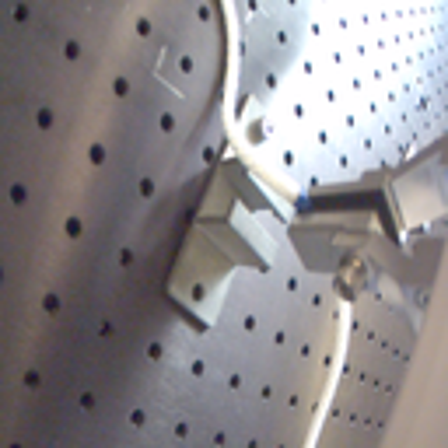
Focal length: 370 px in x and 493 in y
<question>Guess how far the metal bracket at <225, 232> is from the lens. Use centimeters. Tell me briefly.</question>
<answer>Estimated at 15.5 cm.</answer>
